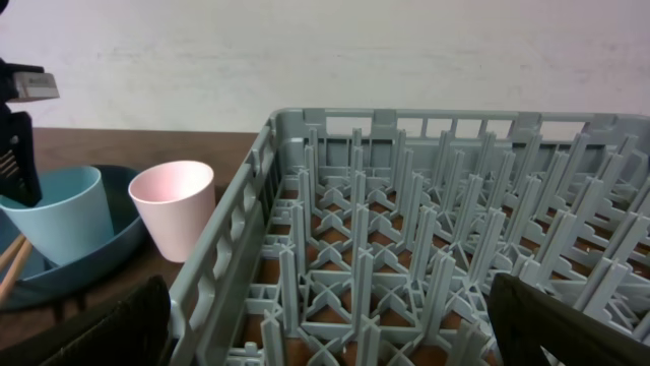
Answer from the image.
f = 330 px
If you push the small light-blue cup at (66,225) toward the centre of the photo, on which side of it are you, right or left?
Left
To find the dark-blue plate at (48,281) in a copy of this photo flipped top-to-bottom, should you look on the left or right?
Left
